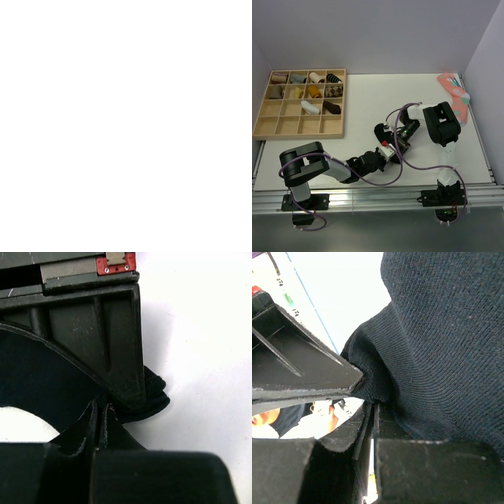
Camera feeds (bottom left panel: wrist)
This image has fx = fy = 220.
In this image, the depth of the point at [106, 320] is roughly 12.7 cm.
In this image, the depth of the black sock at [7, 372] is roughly 18.2 cm.
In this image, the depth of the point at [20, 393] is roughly 17.7 cm.
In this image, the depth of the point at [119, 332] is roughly 13.0 cm.
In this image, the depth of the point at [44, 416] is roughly 17.2 cm.
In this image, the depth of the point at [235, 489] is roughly 16.3 cm.
